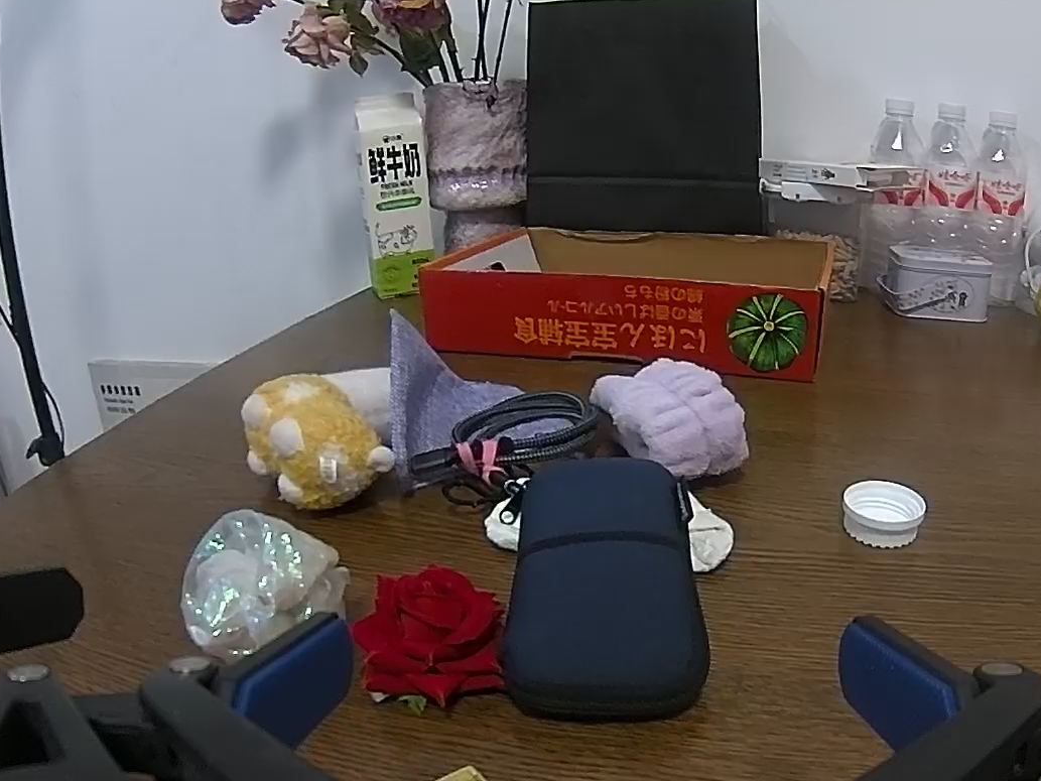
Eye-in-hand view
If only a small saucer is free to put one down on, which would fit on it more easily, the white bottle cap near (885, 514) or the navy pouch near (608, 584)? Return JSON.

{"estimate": "the white bottle cap"}

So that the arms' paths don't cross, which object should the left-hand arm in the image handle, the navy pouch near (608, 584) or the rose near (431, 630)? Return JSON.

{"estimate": "the rose"}

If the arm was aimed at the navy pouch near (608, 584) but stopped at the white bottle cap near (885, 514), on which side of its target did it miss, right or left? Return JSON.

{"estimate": "right"}

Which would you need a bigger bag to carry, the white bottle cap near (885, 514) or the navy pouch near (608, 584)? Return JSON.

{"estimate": "the navy pouch"}

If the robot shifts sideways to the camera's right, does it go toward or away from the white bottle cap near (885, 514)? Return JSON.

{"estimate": "toward"}

